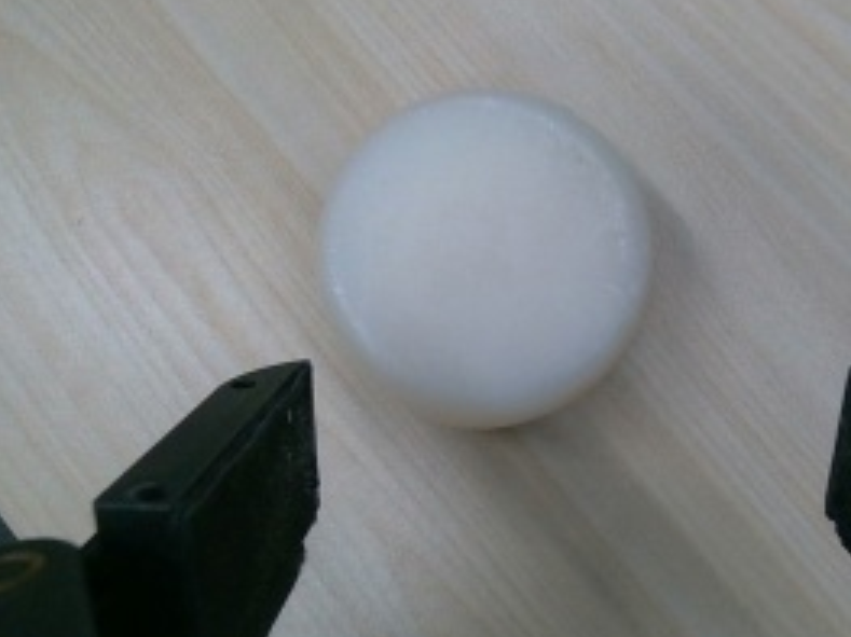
Looking through the camera, the white round soap is about 5 inches away.
